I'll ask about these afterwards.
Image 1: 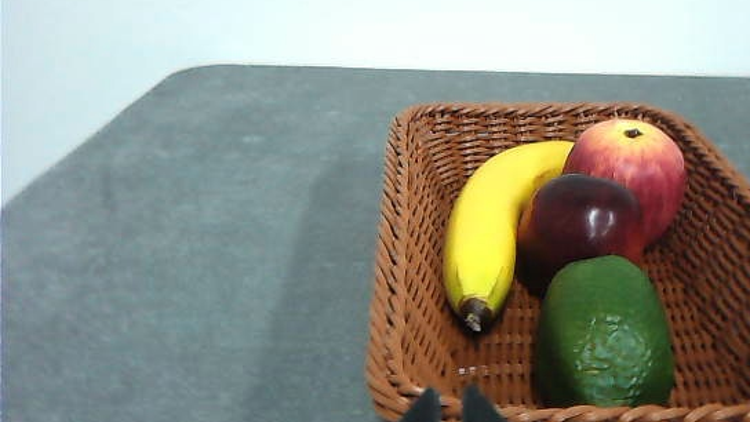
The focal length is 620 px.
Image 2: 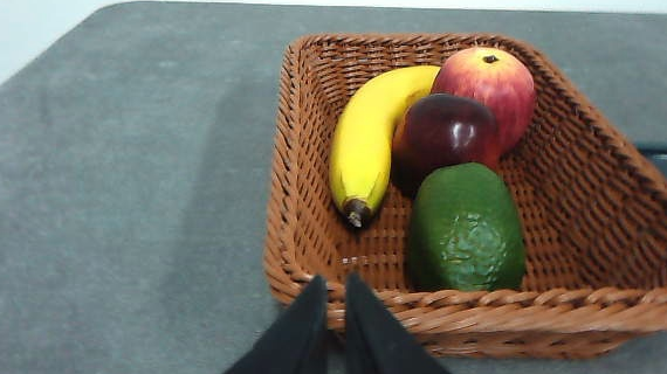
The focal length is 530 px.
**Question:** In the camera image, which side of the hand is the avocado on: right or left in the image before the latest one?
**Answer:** right

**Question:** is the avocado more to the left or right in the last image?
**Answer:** right

